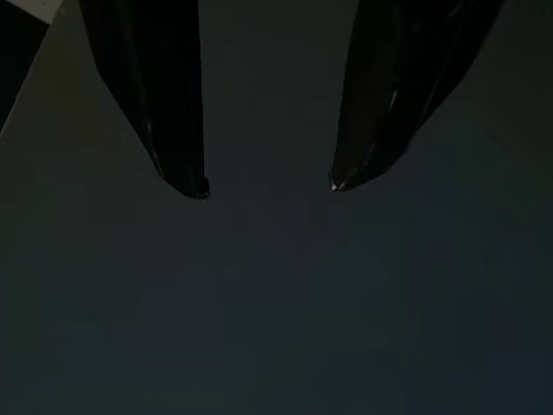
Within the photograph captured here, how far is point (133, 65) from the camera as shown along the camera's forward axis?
74 millimetres

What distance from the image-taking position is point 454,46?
7.6 cm

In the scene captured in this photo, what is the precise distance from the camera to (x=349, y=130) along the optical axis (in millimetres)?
99

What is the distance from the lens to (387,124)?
0.09 meters

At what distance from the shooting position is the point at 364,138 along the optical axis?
0.09 metres

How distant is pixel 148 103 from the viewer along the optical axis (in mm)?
80
